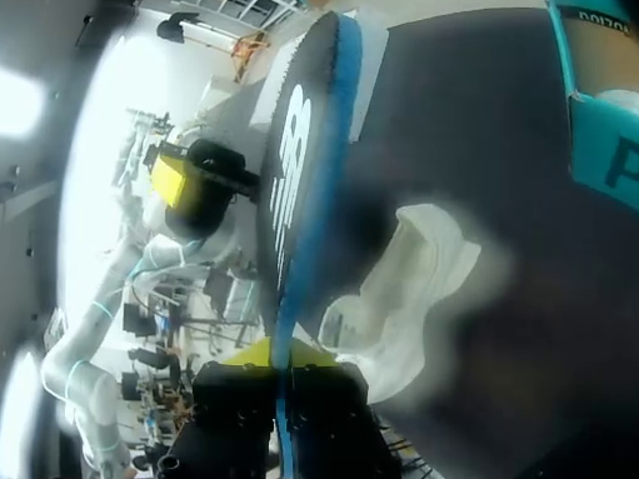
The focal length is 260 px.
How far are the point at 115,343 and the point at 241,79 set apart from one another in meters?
5.589

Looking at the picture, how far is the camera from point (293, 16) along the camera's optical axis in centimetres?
297.4

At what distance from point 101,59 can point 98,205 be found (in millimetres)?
2580

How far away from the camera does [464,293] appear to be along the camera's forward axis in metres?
0.295

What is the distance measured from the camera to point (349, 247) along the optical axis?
0.474m

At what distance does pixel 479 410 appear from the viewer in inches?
9.10

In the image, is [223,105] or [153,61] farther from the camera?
[153,61]

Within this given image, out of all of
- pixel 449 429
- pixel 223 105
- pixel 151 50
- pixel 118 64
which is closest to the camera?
pixel 449 429

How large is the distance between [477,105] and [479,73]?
6.4 centimetres

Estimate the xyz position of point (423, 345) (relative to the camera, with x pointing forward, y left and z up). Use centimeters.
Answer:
(32.3, -14.6, -14.3)

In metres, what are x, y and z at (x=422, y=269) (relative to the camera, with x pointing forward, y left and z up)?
(0.273, -0.113, -0.032)

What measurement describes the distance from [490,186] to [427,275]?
0.153 meters

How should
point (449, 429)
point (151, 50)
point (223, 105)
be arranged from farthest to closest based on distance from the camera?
point (151, 50)
point (223, 105)
point (449, 429)

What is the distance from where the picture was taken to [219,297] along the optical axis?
1988 millimetres

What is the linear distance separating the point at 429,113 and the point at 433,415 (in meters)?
0.449

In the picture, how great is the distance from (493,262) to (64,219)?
499.8 centimetres

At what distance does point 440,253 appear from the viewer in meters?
0.258

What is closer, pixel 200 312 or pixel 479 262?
pixel 479 262

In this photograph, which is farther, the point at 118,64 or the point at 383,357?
the point at 118,64

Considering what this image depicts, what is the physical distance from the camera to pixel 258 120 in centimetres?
66.2

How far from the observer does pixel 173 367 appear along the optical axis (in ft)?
10.878

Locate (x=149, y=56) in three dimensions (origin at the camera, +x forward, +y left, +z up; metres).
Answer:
(2.926, 2.702, 3.117)

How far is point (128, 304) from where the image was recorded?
13.863 feet
